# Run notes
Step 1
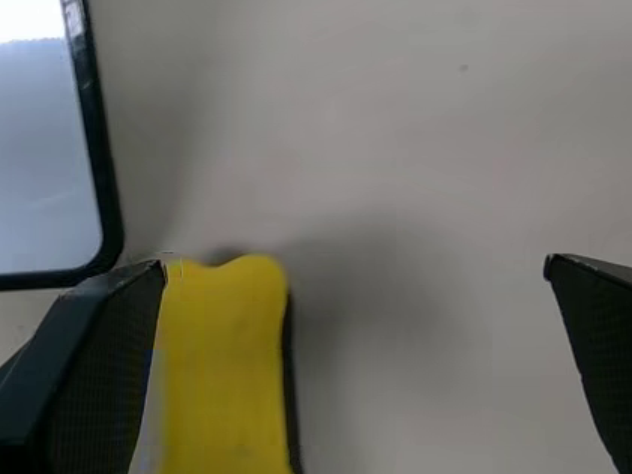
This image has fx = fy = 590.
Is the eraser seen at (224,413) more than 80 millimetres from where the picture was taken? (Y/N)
Y
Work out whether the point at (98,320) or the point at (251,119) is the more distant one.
The point at (251,119)
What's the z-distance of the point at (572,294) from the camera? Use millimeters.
99 millimetres
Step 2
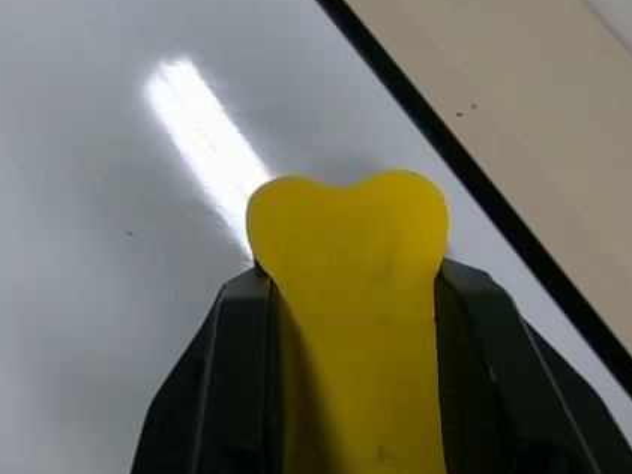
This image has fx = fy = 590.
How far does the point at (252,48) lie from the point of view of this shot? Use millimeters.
127 millimetres
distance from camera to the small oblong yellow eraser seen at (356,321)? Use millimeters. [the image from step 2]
89 millimetres
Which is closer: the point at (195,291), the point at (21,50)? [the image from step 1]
The point at (21,50)
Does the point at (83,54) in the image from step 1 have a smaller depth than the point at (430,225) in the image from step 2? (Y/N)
N
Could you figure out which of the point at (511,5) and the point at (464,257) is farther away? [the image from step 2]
The point at (511,5)
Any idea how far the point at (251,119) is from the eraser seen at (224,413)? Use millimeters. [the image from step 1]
75 millimetres
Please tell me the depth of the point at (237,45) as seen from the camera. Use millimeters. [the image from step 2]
127 millimetres
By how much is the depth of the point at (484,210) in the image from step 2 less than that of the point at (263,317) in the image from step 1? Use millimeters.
25 millimetres
